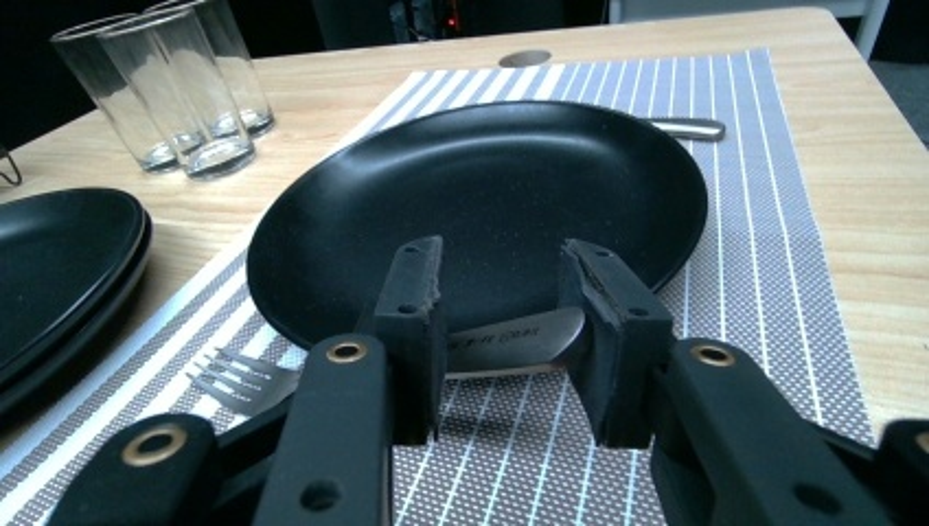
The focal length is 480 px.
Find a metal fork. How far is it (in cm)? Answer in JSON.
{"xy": [259, 382], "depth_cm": 19.7}
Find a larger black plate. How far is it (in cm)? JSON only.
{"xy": [507, 176], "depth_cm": 27.1}
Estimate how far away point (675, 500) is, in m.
0.067
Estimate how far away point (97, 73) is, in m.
0.342
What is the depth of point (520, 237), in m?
0.227
